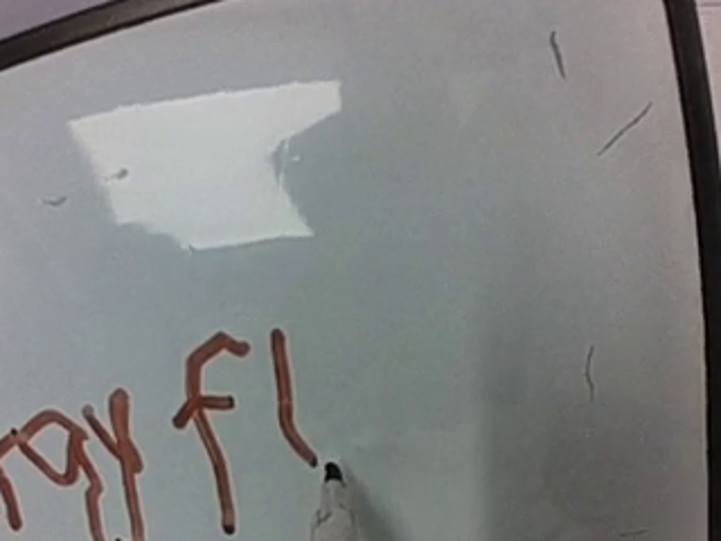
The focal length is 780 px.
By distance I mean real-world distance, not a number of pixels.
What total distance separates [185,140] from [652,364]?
0.311ft

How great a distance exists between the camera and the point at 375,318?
0.141m

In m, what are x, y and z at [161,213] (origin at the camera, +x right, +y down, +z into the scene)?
(-0.036, -0.011, 0.139)

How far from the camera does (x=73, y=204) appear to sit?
139 millimetres

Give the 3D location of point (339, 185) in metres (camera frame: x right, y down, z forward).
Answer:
(-0.004, -0.015, 0.136)

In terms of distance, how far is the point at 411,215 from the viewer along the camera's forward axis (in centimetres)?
13.6

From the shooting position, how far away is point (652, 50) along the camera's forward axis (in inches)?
4.98

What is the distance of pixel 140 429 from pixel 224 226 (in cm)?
4.5

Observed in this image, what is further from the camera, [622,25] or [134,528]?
[134,528]

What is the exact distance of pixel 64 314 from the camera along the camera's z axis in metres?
0.144

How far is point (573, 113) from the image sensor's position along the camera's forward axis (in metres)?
0.130

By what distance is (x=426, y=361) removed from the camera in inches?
5.58

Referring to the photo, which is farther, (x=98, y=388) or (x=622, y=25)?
(x=98, y=388)

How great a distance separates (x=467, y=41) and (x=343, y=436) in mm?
76

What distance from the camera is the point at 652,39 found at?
126mm

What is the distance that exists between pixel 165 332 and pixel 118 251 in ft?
0.058

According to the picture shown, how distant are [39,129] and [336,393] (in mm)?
75

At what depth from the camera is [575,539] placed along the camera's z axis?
0.148 m

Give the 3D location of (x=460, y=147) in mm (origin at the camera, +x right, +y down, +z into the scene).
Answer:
(17, -21, 133)

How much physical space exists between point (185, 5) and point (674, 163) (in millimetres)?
90
